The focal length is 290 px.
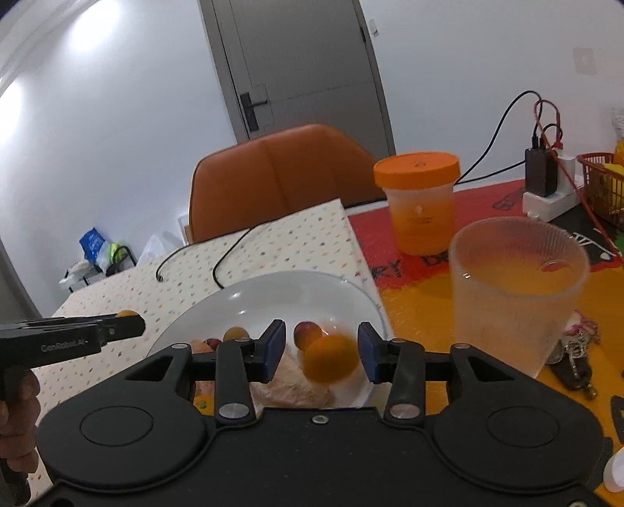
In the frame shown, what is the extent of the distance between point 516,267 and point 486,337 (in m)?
0.07

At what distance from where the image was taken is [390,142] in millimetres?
1617

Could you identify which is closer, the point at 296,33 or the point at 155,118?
the point at 296,33

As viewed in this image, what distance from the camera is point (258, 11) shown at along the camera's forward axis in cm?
117.4

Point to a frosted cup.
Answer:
(515, 293)

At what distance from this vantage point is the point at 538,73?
1.343 ft

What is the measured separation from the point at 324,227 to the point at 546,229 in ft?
1.14

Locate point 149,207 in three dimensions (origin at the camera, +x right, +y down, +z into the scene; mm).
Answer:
(-1107, -329, 1639)

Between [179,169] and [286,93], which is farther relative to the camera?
[179,169]

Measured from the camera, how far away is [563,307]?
104mm

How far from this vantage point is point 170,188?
1.61 metres

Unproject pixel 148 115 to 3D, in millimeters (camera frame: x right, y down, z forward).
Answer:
(-1035, -861, 1380)

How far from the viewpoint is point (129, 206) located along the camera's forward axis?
5.300ft

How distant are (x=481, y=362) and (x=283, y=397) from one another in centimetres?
14.1

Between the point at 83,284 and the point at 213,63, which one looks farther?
the point at 83,284

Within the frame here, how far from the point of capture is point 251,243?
0.47 metres

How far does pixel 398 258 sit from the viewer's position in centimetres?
34.1

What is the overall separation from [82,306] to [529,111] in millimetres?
1099

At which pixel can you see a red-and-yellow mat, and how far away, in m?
(413, 296), 0.276 m
